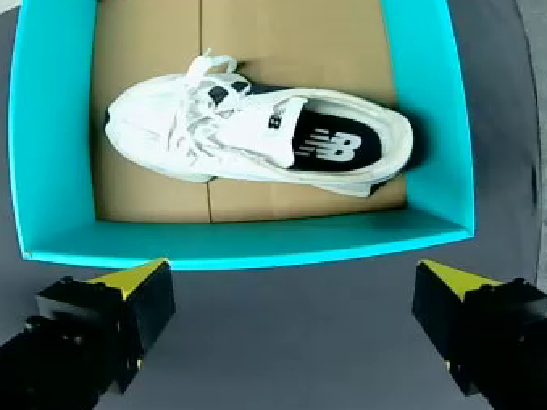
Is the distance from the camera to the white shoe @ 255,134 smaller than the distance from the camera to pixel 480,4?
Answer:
Yes
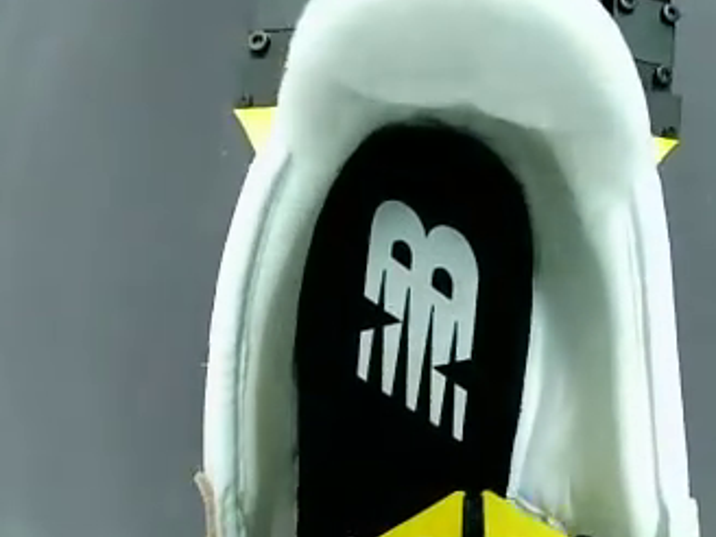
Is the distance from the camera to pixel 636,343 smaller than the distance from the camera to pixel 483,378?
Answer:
Yes
